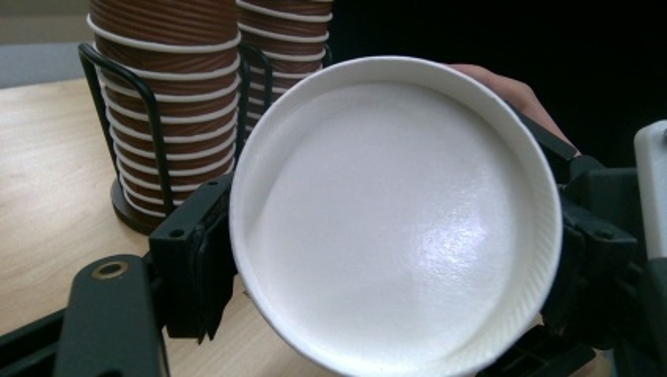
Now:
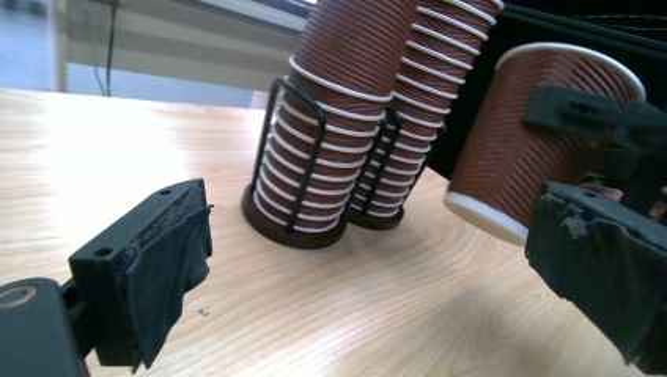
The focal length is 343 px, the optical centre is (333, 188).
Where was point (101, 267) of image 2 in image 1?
on the gripper
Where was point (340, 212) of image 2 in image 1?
hidden
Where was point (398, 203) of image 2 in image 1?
hidden
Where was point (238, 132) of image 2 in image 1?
hidden
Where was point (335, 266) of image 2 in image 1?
hidden
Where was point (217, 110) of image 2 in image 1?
[76, 85]
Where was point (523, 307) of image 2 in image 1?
hidden
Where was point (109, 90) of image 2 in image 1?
out of view
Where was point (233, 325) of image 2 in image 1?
hidden
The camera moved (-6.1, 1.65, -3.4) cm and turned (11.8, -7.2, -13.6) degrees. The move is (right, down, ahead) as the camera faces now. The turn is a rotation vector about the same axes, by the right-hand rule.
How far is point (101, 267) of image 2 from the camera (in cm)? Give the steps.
In image 1: it moves with the camera, so can't triangulate
Depth by eye ≈ 5.7 cm
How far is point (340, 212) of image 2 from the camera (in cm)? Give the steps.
In image 1: hidden, so can't triangulate
Depth by eye ≈ 32.3 cm
